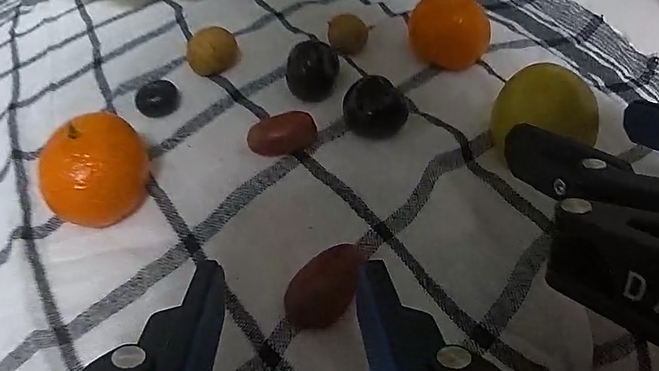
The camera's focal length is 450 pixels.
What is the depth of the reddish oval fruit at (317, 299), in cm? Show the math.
True span ≈ 2.9 cm
Edge pixels: (305, 330), (340, 244)
Apparent span = √((340 - 305)² + (330 - 244)²) = 93 px
Depth = focal length × true span / apparent span = 450 × 2.9 / 93 = 14.0 cm
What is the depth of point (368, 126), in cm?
18.6
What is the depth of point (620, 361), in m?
0.111
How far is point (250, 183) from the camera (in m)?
0.179
